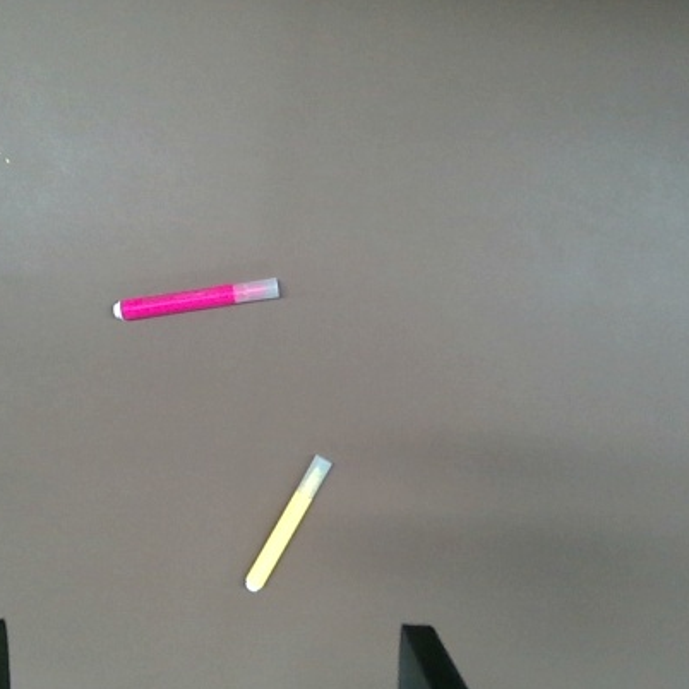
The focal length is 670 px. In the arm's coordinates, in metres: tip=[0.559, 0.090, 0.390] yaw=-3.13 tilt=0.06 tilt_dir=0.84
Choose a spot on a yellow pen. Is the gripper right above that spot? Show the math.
Yellow pen: at (287, 525)
Spot straight below the gripper: (254, 394)
Error right in the picture ≈ 0.026 m
Error up in the picture ≈ -0.112 m
Picture right, in the arm's axes = (cos(yaw), sin(yaw)) = (cos(-3.13), sin(-3.13)) = (-1.000, -0.012)
Picture up, in the arm's axes = (-sin(yaw), cos(yaw)) = (0.012, -1.000)
Move = error right × picture right + error up × picture up = 0.026 × (-1.000, -0.012) + (-0.112) × (0.012, -1.000) = (-0.027, 0.112) m
Goal = tip + move = (0.559, 0.090) + (-0.027, 0.112) = (0.532, 0.202) m
Distance to move = √((-0.027)² + 0.112²) = 0.115 m
Lined up (within 0.02 m)? 0.115 ≥ 0.02, so no
